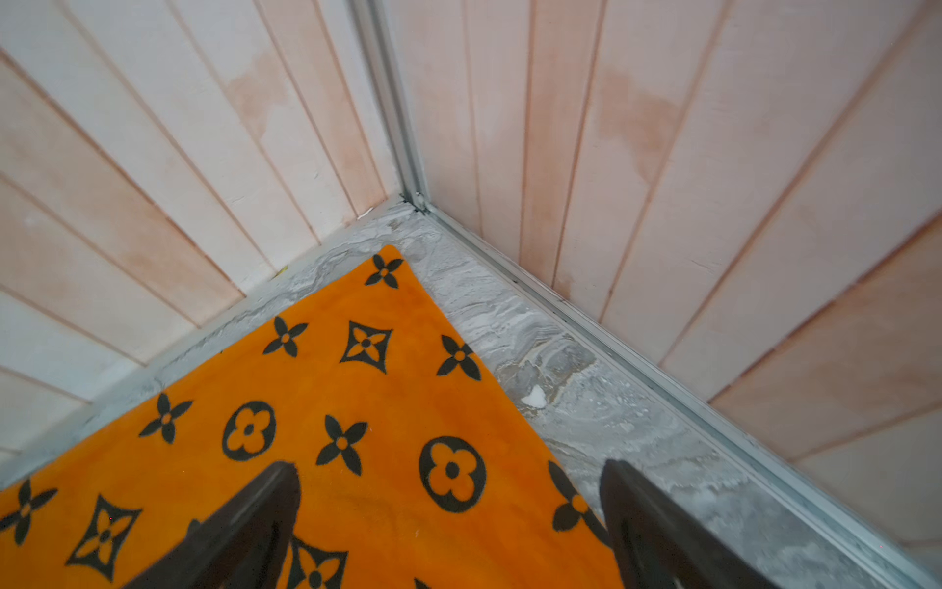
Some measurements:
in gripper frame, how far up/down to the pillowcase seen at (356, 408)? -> You'd move 14.4 centimetres down.
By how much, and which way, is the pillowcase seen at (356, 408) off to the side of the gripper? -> That's 9.7 centimetres to the left.
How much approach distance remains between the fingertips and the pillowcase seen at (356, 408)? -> I'd say 17.2 centimetres.
